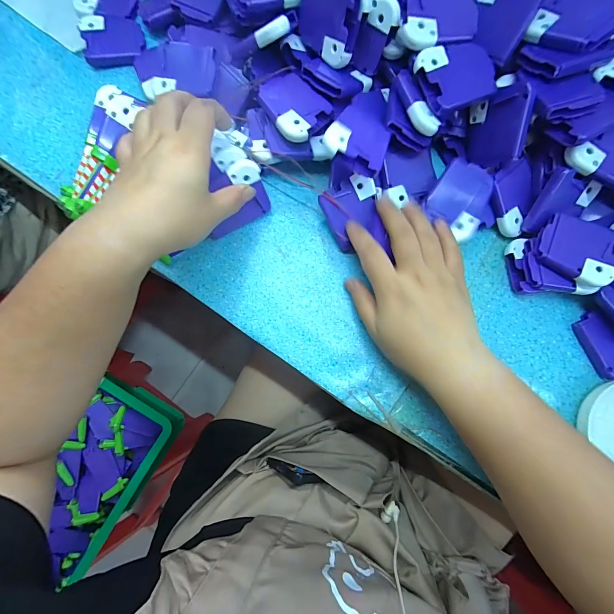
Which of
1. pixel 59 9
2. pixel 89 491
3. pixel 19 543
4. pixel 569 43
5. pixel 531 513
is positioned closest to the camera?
pixel 19 543

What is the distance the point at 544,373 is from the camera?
0.281m

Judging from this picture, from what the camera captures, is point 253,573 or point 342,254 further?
point 342,254

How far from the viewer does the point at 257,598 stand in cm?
18.8

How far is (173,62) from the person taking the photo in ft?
0.939

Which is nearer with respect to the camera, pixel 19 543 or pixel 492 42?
pixel 19 543

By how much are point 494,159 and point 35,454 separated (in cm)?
44.3

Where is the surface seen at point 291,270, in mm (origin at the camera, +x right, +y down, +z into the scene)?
(-15, -36, 295)

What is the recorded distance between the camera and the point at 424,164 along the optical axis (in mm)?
293

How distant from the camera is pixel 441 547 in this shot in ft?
1.170

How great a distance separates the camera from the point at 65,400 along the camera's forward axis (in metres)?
0.226

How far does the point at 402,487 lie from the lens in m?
0.396

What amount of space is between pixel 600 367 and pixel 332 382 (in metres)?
0.244

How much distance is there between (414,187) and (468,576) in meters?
0.422

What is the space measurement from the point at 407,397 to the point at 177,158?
0.265 m

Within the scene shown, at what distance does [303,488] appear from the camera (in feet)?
1.163

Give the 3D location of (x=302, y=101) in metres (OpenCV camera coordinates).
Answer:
(-0.004, -0.183, 0.271)

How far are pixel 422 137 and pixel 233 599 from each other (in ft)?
1.197

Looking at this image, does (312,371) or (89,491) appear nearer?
(312,371)

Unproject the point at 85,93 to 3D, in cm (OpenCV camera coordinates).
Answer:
(-23.3, -22.4, 32.0)

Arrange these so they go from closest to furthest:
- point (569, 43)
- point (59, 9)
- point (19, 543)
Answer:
point (19, 543)
point (569, 43)
point (59, 9)

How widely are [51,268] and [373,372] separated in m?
0.249

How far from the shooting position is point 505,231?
28.9cm
